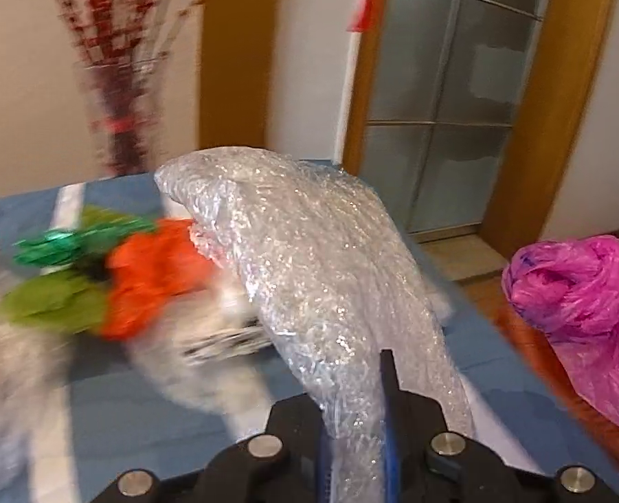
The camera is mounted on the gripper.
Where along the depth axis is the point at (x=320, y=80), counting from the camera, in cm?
Roughly 92.3 centimetres from the viewpoint.
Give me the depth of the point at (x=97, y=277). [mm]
Estimated at 306 millimetres.
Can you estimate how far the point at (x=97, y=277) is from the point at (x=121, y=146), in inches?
Close to 11.4 inches.
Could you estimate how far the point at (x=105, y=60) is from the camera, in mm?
Close to 444 millimetres.
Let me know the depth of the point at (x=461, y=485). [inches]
Approximately 2.5 inches.
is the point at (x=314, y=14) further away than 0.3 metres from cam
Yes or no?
Yes
